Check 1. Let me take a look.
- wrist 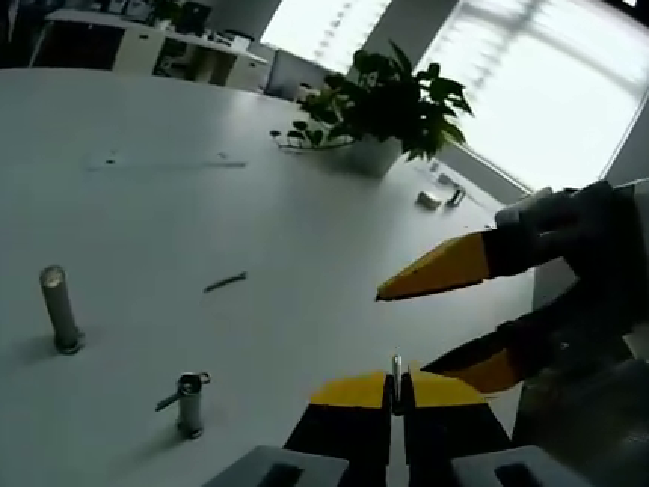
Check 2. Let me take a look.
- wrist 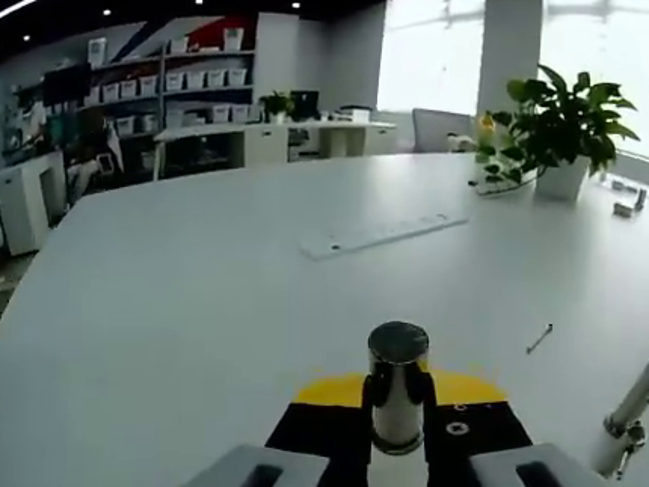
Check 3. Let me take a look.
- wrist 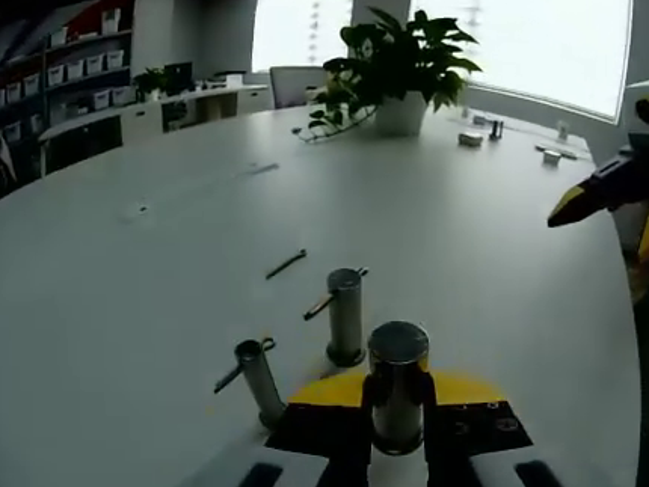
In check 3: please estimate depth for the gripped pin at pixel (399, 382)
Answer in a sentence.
Relative to the camera, the gripped pin at pixel (399, 382) sits at a depth of 3.7 in.
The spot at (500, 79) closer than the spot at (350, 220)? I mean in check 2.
No.
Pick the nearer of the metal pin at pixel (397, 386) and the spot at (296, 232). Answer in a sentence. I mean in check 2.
Comparing the metal pin at pixel (397, 386) and the spot at (296, 232), the smaller distance from the camera belongs to the metal pin at pixel (397, 386).
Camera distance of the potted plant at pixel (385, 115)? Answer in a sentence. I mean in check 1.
From where the picture was taken, the potted plant at pixel (385, 115) is about 29.6 in away.
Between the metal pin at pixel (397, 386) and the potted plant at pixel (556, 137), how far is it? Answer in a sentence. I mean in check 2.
A string stretched from the potted plant at pixel (556, 137) to the metal pin at pixel (397, 386) would measure 31.1 in.
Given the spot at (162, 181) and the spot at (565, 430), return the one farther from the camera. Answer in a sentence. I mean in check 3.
In terms of distance to the camera, between the spot at (162, 181) and the spot at (565, 430) the larger belongs to the spot at (162, 181).
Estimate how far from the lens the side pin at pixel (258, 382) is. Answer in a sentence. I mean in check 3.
The distance from the camera to the side pin at pixel (258, 382) is 5.5 in.
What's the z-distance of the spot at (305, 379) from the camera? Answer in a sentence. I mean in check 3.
The estimated depth of the spot at (305, 379) from the camera is 7.5 in.
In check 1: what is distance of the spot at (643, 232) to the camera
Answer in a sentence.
The spot at (643, 232) appears at a camera distance of 3.4 in.
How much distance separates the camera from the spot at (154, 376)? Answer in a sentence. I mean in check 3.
The spot at (154, 376) has a depth from the camera of 7.4 in.
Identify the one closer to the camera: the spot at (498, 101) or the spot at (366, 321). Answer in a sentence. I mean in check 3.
Between the spot at (498, 101) and the spot at (366, 321), the one more in the foreground is the spot at (366, 321).
